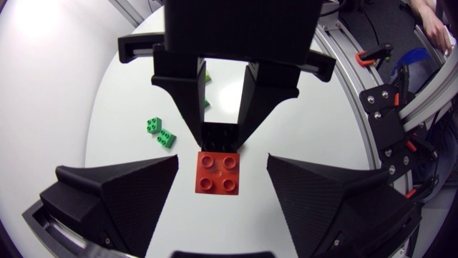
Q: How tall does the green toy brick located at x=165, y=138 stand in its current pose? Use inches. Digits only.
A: 0.9
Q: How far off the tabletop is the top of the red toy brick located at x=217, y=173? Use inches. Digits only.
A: 6.9
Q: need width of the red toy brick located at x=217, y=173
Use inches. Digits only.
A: 1.2
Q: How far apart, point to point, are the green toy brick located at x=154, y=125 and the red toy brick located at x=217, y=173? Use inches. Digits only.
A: 11.2
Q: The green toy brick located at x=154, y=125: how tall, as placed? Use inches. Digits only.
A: 0.9
